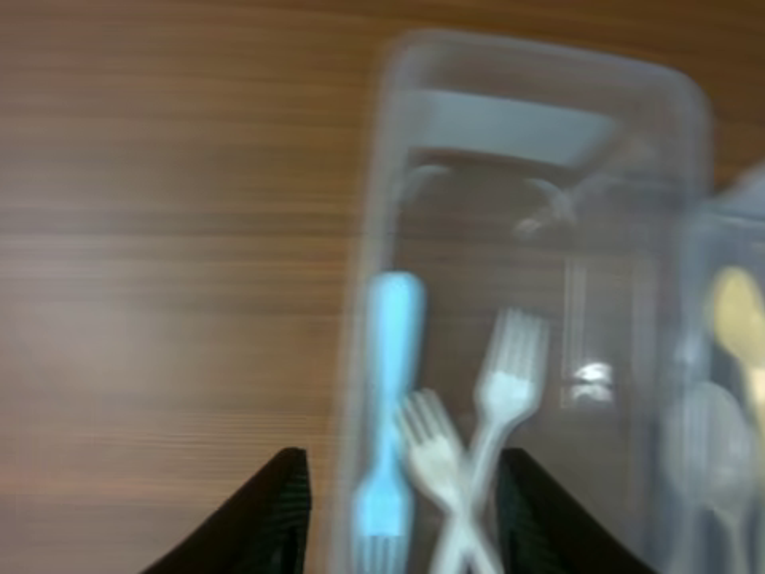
How far does the yellow spoon sit to either side of the jaws, in millimeters? Return JSON. Positive means right. -> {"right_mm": 198}
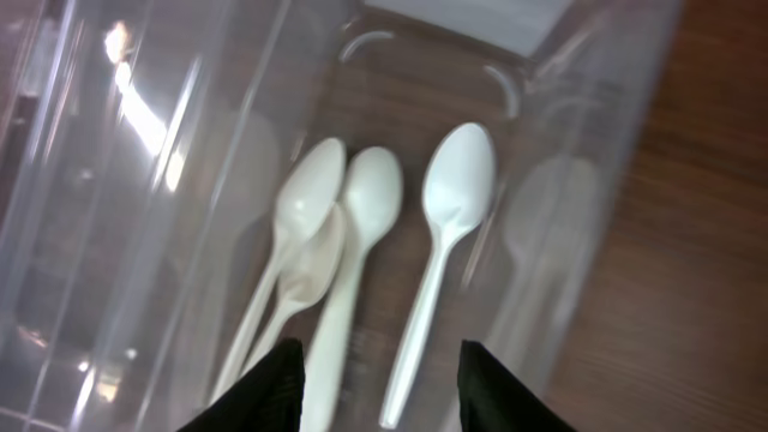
How far does the white spoon at (457, 196) sit to either side of the jaws, in millimeters? Return JSON. Positive means right. -> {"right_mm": 39}
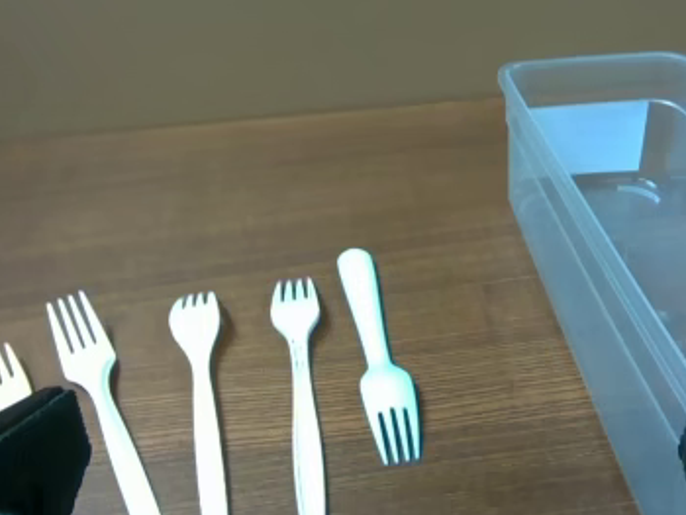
How far does the white fork at (85, 349) sit to either side of the jaws, in millimeters? Return JSON. Count right as positive. -> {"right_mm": -171}
